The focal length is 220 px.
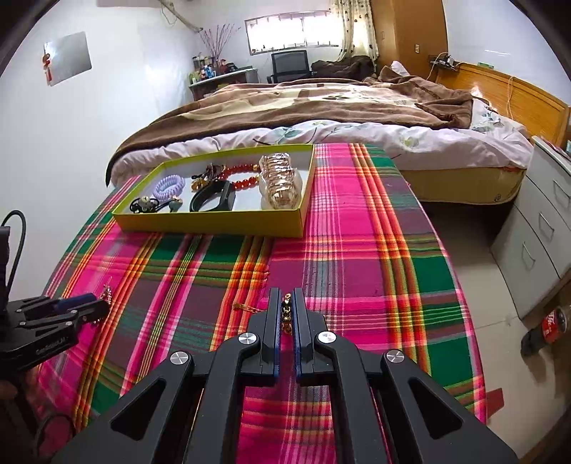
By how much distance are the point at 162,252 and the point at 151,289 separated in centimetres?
5.0

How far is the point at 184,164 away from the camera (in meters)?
0.34

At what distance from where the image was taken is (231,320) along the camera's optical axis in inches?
6.17

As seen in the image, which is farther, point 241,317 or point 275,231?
point 275,231

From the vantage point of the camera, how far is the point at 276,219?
0.19 metres

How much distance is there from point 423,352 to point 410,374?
3.67 inches

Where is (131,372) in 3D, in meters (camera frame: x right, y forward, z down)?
(-0.128, 0.125, 0.111)

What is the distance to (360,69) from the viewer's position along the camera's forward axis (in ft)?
5.65

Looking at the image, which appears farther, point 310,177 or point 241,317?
point 310,177

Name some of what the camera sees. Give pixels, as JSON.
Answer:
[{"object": "brown blanket", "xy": [321, 96]}, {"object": "gold chain bracelet", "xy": [286, 314]}]

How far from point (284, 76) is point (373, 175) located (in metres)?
2.58

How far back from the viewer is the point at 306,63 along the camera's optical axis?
1.94 m

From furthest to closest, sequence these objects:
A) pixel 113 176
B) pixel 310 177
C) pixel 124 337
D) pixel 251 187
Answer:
1. pixel 113 176
2. pixel 251 187
3. pixel 310 177
4. pixel 124 337

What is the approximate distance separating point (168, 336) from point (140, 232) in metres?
0.17

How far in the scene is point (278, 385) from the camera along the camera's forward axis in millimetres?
118

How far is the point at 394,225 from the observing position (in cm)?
20.1

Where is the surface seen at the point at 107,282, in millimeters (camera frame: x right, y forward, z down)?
(-214, 200, 53)

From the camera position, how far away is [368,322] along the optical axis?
0.14 m
